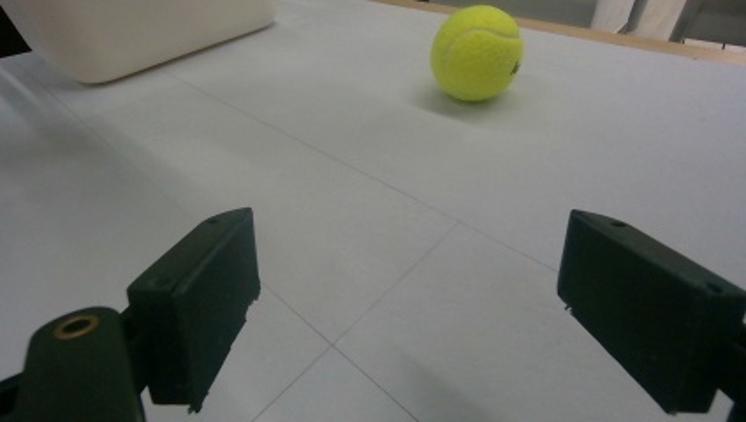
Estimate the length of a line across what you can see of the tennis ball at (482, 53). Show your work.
Real size ≈ 6.1 cm
Edge pixels: (431, 53), (521, 53)
Size in pixels = 521 − 431 = 90 px
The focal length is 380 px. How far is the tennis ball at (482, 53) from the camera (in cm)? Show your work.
Depth = focal length × real size ÷ size in pixels = 380 × 6.1 ÷ 90 = 25.8 cm
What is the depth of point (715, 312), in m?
0.062
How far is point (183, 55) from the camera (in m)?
0.408
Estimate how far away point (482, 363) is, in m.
0.146
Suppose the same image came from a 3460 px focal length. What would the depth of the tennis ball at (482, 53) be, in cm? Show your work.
Depth = focal length × real size ÷ size in pixels = 3460 × 6.1 ÷ 90 = 234.5 cm
